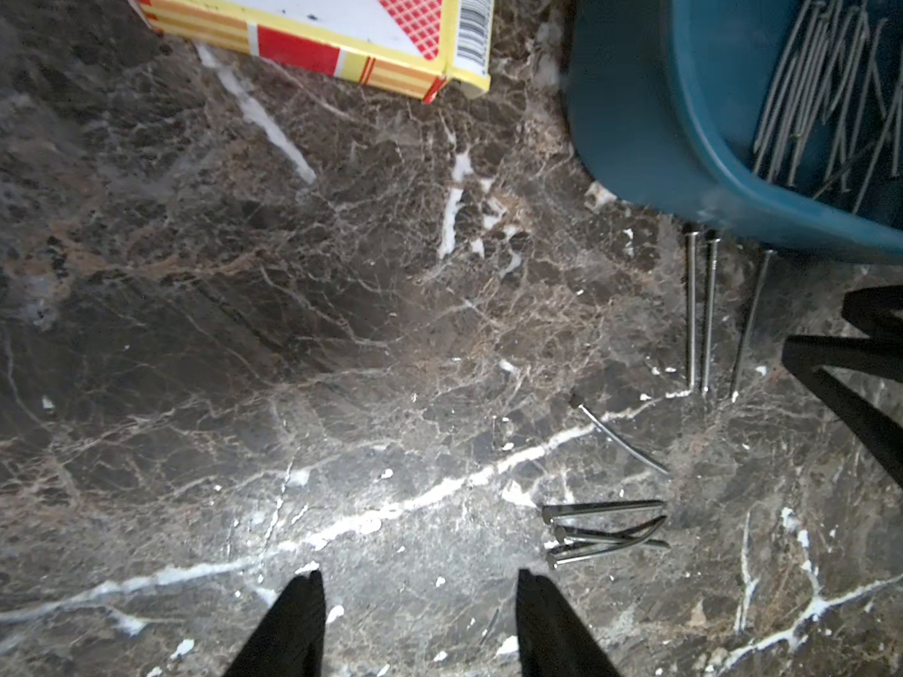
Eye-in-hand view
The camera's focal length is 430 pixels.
Q: how far are the fingertips from the storage box at column 402, row 37?
14.9 centimeters
